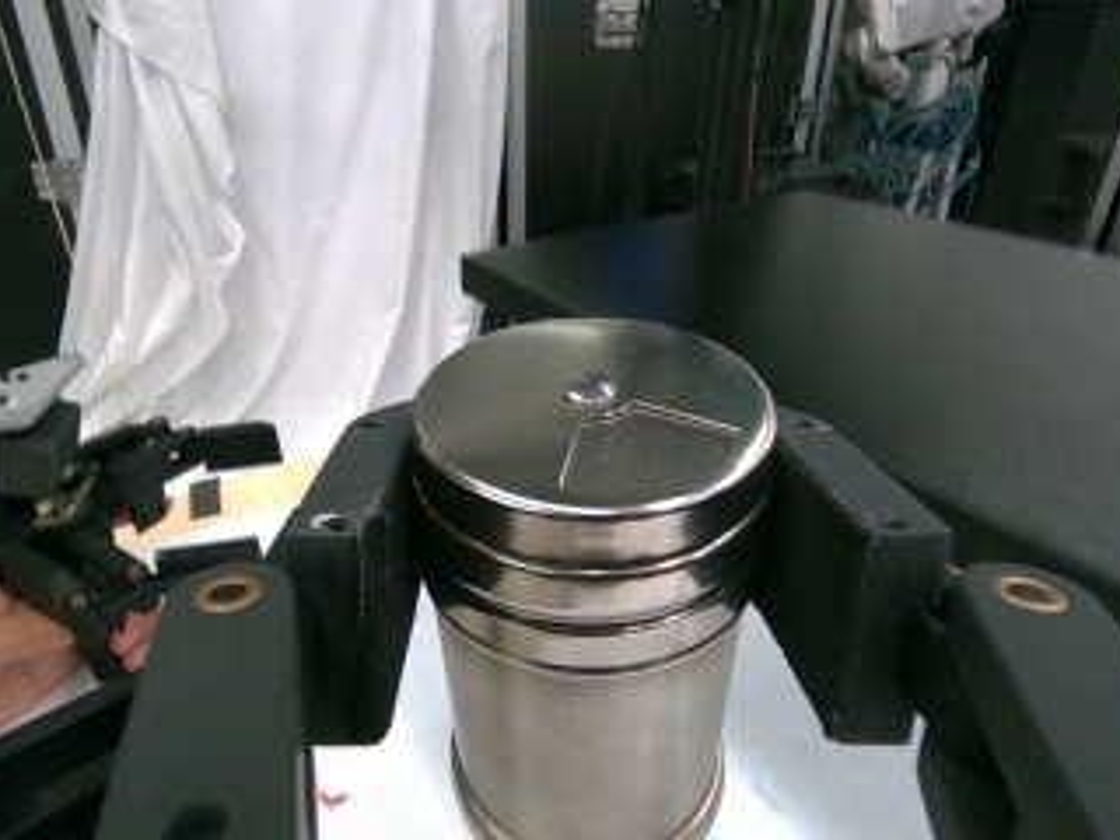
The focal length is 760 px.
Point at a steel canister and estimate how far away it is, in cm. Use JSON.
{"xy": [589, 421], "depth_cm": 8.3}
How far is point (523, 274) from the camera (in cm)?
26.7
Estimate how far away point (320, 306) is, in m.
1.758
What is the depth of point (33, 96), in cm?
143.7
